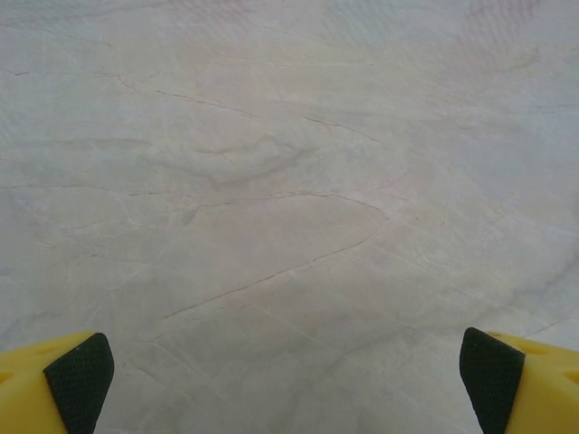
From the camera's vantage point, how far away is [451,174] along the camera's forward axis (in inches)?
8.18

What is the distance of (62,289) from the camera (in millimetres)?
152

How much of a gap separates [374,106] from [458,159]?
0.07 metres

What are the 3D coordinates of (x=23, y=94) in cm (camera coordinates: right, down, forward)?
(-17.1, -8.1, 23.1)

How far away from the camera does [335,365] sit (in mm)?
140

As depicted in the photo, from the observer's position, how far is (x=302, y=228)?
0.18 meters

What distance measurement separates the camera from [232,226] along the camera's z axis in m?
0.18

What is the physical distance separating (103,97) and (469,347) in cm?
24.7

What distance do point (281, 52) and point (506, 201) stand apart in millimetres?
193

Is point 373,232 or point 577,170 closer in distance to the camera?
point 373,232

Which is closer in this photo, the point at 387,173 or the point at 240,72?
the point at 387,173

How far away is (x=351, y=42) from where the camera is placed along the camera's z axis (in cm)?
29.5

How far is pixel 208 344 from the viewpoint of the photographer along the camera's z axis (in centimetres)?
14.3

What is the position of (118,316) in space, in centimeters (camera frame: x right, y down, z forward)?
(-6.9, 4.1, 14.7)

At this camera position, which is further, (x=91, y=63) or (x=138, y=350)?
(x=91, y=63)

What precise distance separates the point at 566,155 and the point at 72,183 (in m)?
0.29

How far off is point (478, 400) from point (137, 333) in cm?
12.1

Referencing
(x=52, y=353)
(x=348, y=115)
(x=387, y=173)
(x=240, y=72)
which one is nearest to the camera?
(x=52, y=353)

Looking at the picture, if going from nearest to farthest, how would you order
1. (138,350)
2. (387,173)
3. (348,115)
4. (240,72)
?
(138,350) < (387,173) < (348,115) < (240,72)

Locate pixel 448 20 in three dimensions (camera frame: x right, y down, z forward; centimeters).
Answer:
(15.4, -18.7, 33.1)

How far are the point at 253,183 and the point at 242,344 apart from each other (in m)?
0.09

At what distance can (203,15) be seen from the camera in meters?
0.31

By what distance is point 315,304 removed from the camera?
155 mm
